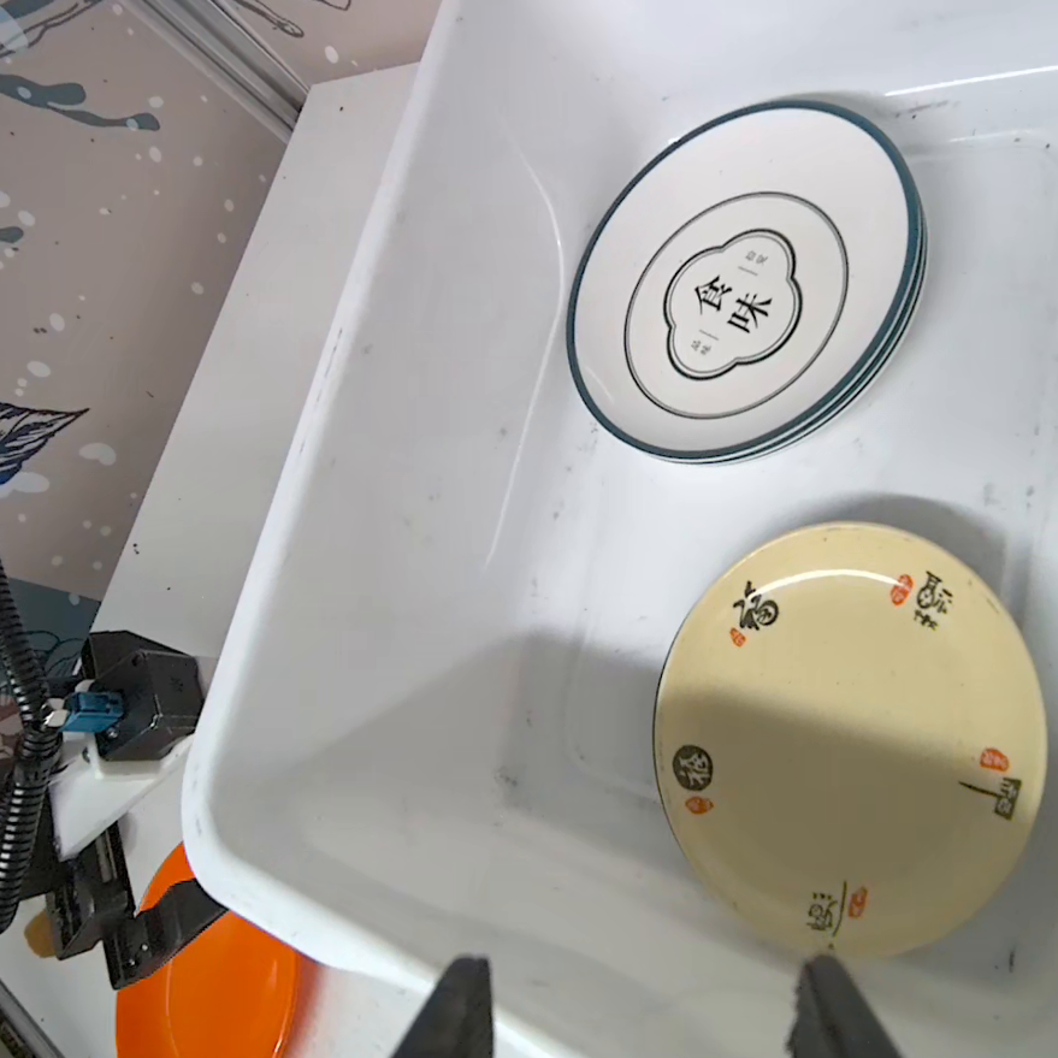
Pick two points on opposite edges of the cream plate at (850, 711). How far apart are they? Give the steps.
Real size ≈ 15.1 cm
Edges: (655, 722), (1045, 755)
Size in pixels = √((1045 − 655)² + (755 − 722)²) = 391 px
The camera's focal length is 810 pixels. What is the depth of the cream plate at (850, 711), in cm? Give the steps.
Distance = focal length × real size ÷ size in pixels = 810 × 15.1 ÷ 391 = 31.3 cm
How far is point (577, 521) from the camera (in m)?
0.43
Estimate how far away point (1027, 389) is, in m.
0.33
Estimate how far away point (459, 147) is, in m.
0.37
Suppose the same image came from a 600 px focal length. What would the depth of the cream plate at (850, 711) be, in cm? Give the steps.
Distance = focal length × real size ÷ size in pixels = 600 × 15.1 ÷ 391 = 23.2 cm
